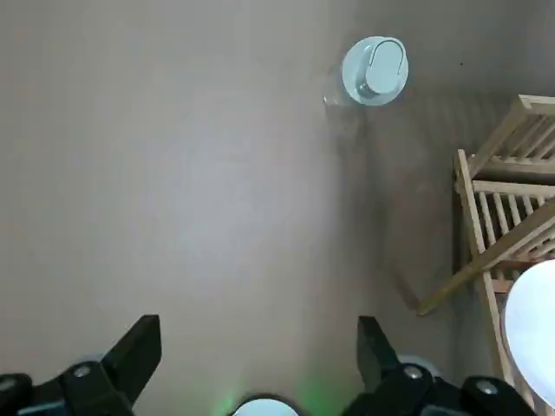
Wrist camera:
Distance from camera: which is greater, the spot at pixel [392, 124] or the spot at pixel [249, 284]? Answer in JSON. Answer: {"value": "spot at pixel [249, 284]"}
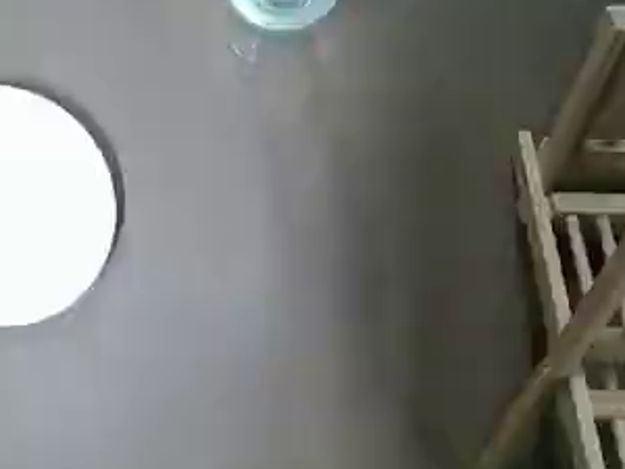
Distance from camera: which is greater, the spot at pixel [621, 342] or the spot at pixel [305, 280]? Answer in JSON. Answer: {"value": "spot at pixel [305, 280]"}
